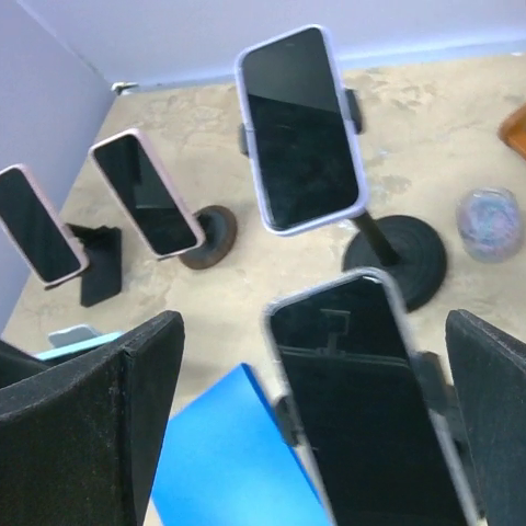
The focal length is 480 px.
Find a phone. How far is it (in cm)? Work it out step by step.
Pixel: (301, 143)
Edges: (246, 141), (351, 119)
Span in the image = √((351 − 246)² + (141 − 119)²) = 107 px
Actual span ≈ 7.8 cm
Depth = focal length × actual span / span in the image = 480 × 7.8 / 107 = 35.0 cm
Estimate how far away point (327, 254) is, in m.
0.553
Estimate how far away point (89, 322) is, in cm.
66.7
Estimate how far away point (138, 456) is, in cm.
11.2
